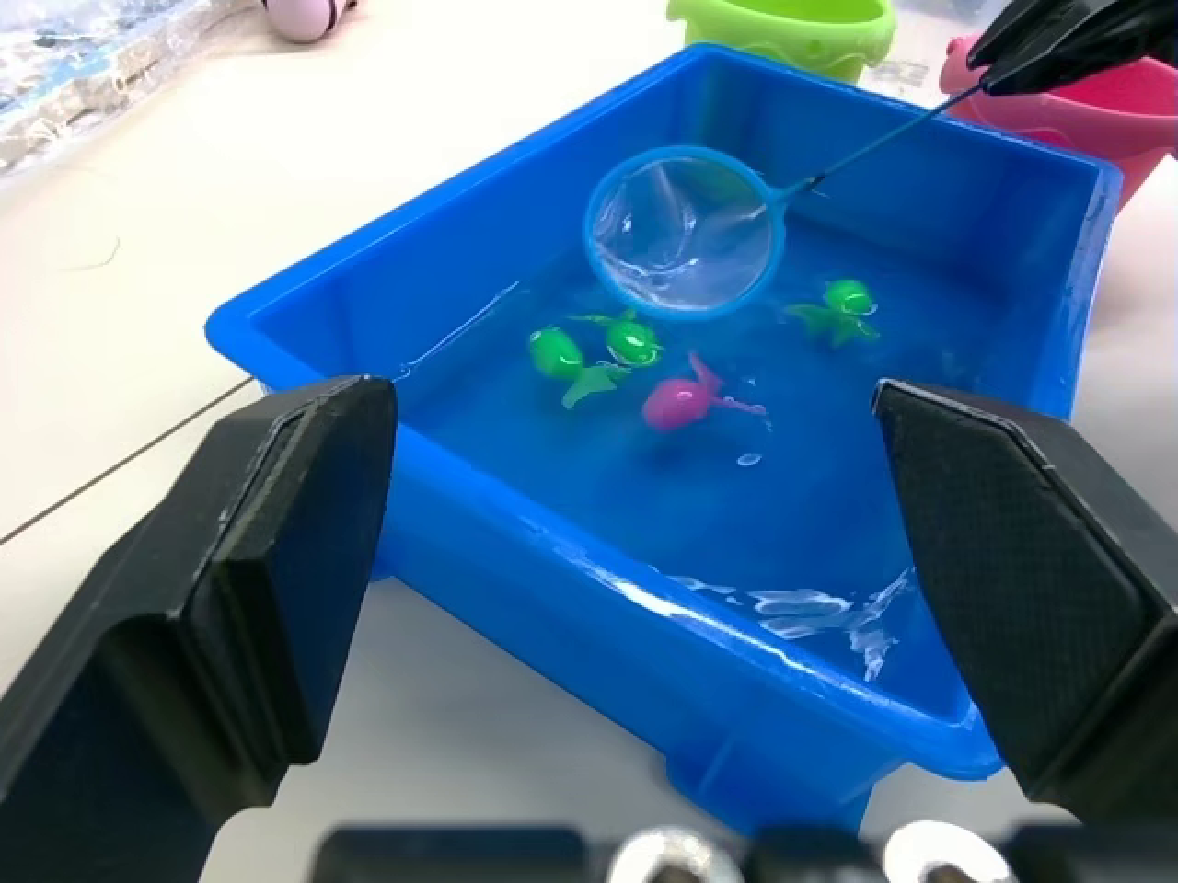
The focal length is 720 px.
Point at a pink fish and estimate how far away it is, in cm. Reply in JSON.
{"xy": [676, 403], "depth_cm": 23.3}
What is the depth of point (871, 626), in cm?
19.6
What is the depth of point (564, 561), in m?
0.127
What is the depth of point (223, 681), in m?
0.057
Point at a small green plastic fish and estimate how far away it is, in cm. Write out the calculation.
Pixel: (558, 359)
Edges: (528, 347), (600, 390)
Size in pixels = √((600 - 528)² + (390 - 347)²) = 84 px
Real size ≈ 2.9 cm
Distance from the camera = focal length × real size / size in pixels = 720 × 2.9 / 84 = 24.9 cm
